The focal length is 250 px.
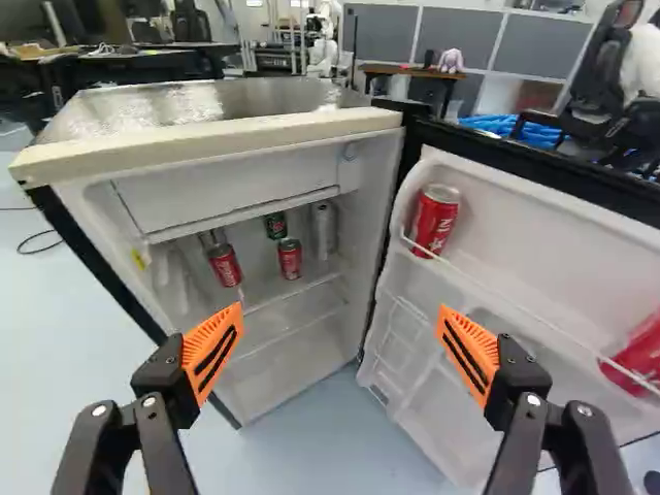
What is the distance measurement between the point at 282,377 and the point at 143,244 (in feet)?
2.102

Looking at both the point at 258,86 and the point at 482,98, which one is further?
the point at 482,98

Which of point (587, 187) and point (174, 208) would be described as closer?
point (587, 187)

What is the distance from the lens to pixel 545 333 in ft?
0.994

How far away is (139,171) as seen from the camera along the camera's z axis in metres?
0.240

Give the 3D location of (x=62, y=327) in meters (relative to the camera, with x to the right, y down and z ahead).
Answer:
(-1.101, 0.275, 0.941)

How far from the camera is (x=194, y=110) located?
31.9cm

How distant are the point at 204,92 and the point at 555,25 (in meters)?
3.811

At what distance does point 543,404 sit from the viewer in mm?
101

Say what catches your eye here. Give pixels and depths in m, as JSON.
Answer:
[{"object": "door", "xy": [536, 236], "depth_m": 0.301}, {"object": "fridge", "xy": [207, 147], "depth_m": 0.257}]

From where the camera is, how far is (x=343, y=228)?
640 mm

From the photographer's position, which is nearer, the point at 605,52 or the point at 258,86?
the point at 258,86

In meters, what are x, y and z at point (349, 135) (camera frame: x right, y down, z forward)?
(0.012, -0.168, 0.338)

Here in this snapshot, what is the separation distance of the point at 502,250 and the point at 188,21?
295.5 centimetres

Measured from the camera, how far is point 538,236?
0.299 metres

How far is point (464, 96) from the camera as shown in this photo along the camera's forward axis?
9.668 ft

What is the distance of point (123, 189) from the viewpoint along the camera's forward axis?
302mm

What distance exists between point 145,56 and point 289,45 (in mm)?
4741
